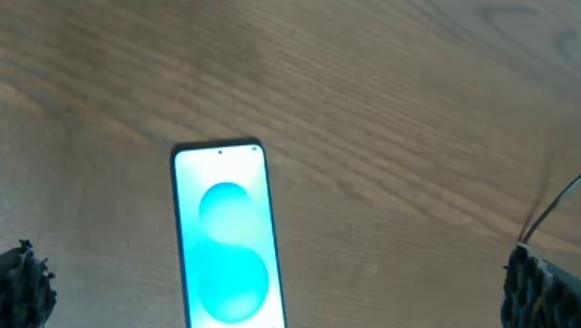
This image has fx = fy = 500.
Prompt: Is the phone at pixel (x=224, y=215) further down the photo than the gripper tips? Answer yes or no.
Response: No

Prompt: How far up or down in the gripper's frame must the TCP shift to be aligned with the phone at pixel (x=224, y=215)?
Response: 16.6 cm down

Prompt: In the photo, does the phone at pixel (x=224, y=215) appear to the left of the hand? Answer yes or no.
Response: Yes

